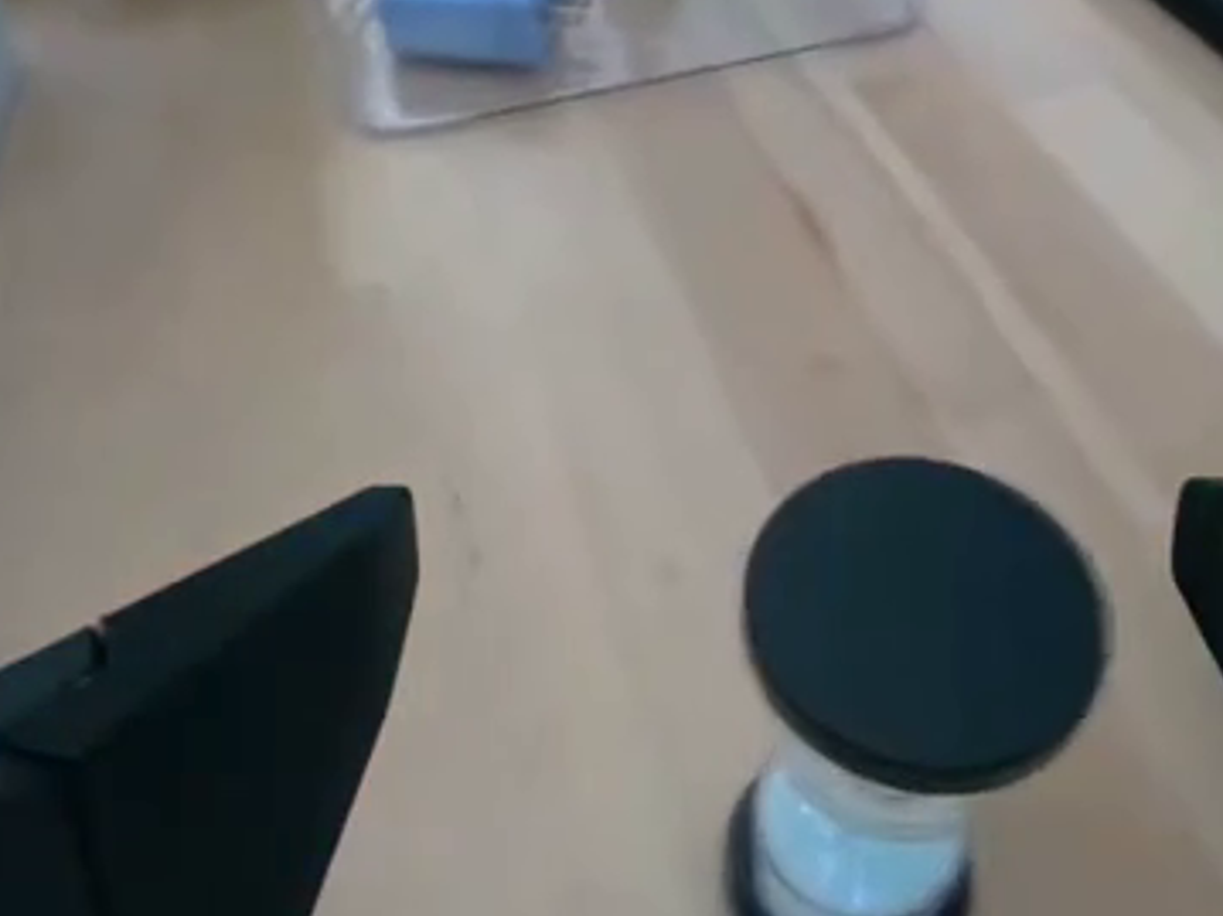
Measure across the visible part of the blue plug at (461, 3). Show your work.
Real size ≈ 6.0 cm
Edges: (373, 3), (553, 3)
Size in the image = 553 - 373 = 180 px
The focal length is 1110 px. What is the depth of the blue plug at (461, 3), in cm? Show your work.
Depth = focal length × real size / size in the image = 1110 × 6.0 / 180 = 37.0 cm
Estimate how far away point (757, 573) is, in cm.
14.4
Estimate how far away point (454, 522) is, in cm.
26.8
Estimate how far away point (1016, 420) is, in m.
0.294
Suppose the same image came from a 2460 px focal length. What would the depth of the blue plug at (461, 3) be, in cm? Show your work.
Depth = focal length × real size / size in the image = 2460 × 6.0 / 180 = 82.0 cm
